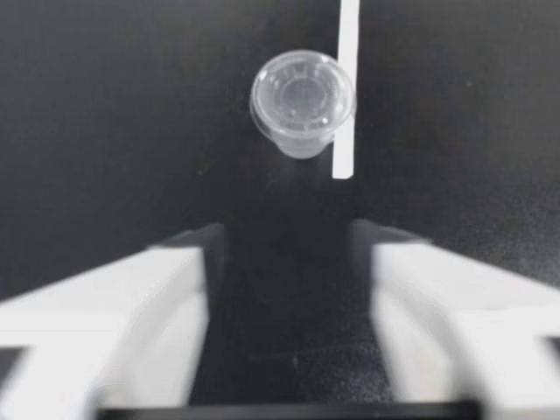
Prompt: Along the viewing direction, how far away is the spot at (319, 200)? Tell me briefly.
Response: Around 9.9 inches.

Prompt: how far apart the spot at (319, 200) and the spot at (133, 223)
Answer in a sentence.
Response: That's roughly 3.3 inches.

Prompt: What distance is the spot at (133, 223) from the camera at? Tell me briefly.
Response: 9.7 inches.

